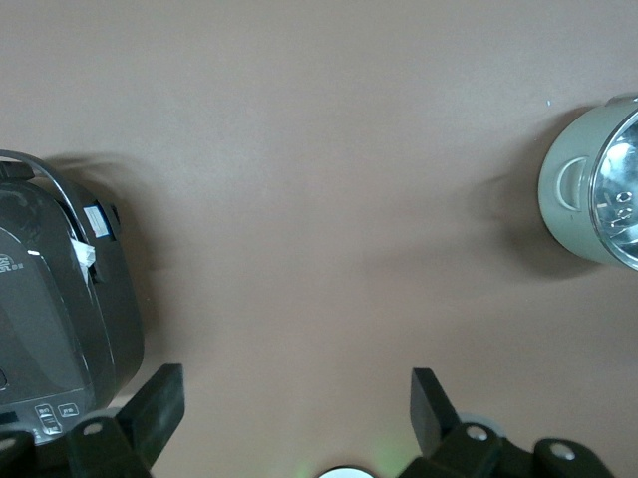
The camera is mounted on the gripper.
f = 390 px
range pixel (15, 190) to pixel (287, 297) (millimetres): 396
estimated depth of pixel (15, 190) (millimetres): 464
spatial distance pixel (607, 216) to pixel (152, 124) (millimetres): 661
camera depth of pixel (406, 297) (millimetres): 654
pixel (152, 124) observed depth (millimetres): 597
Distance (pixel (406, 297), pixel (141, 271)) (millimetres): 445
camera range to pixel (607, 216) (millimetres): 499
